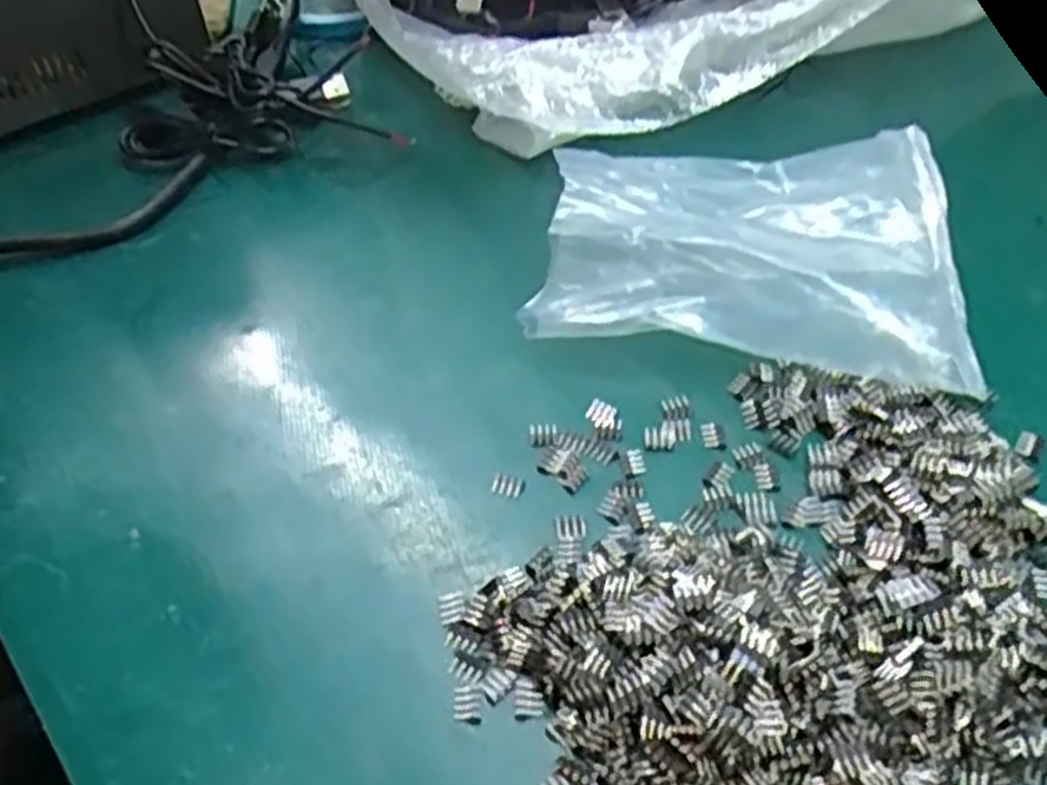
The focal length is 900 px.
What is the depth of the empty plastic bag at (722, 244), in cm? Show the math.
Opposite edges: (516, 318), (985, 381)
Physical size ≈ 18.1 cm
Size in the image = √((985 − 516)² + (381 − 318)²) = 473 px
Depth = focal length × physical size / size in the image = 900 × 18.1 / 473 = 34.4 cm
